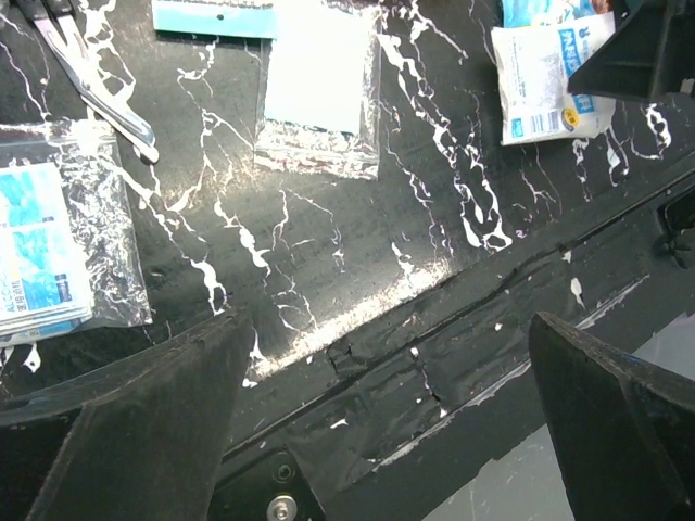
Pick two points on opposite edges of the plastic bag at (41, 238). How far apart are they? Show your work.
Physical size ~ 12.2 cm
Opposite edges: (19, 125), (61, 333)
Size in the image = sqrt((61 - 19)**2 + (333 - 125)**2) = 212 px
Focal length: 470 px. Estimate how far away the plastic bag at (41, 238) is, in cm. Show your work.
Distance = focal length * physical size / size in the image = 470 * 12.2 / 212 = 27.0 cm
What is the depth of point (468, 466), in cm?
37.0
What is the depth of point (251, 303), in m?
0.31
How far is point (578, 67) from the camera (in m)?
0.39
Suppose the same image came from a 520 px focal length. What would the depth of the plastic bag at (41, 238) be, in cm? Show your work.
Distance = focal length * physical size / size in the image = 520 * 12.2 / 212 = 29.9 cm
